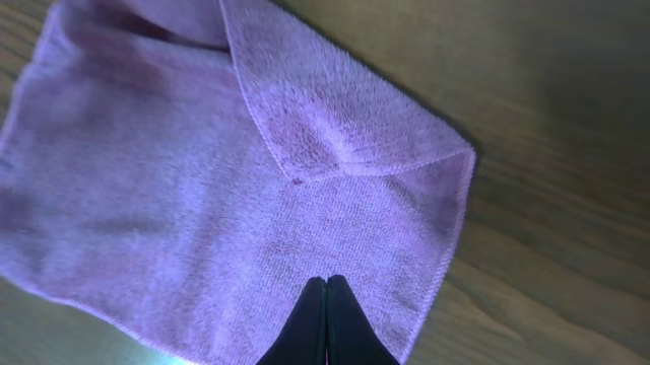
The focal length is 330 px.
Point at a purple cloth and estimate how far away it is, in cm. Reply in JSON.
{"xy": [226, 170], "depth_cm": 21.2}
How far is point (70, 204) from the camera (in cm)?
22.2
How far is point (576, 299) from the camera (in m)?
0.180
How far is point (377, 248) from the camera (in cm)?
19.5
